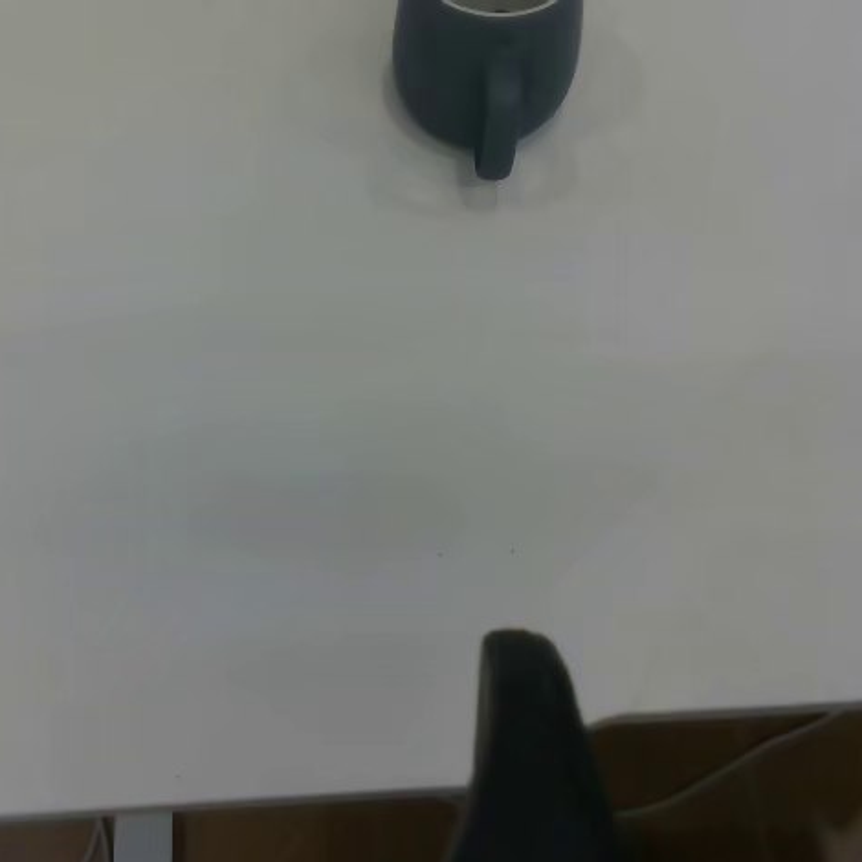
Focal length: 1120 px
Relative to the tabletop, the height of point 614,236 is 0 millimetres.
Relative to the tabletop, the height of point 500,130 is 51 millimetres.
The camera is 479 millimetres above the tabletop.
